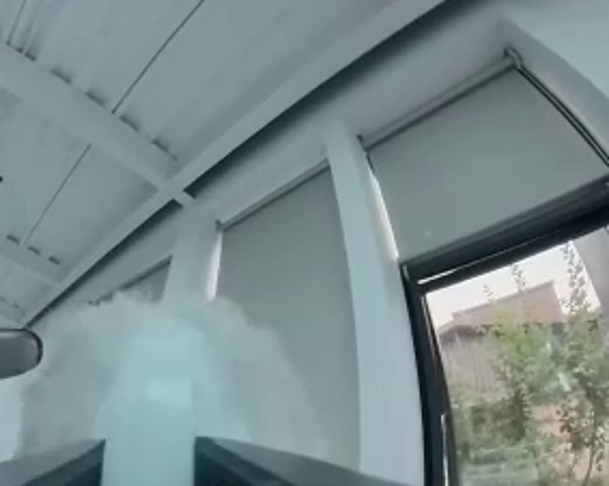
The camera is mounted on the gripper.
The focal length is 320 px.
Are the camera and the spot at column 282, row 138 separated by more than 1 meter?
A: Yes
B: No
A
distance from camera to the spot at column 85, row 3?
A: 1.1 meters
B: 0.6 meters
A
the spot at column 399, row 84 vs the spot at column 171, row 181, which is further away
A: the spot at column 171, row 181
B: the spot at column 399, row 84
A
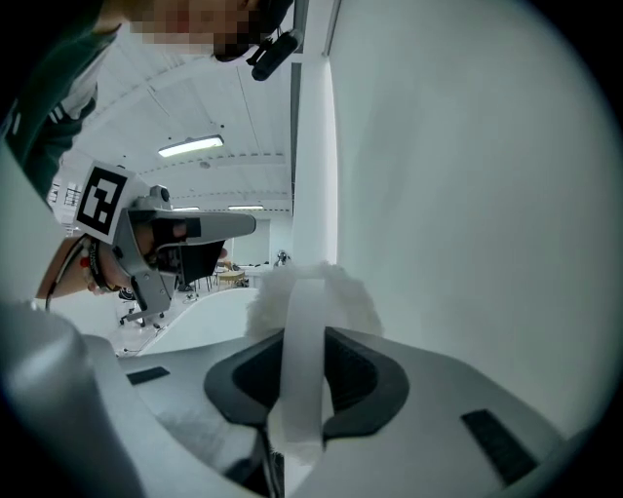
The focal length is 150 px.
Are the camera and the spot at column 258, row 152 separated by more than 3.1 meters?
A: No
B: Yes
A
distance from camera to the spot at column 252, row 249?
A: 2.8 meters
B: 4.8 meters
B
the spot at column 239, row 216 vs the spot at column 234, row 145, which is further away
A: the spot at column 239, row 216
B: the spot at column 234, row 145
B
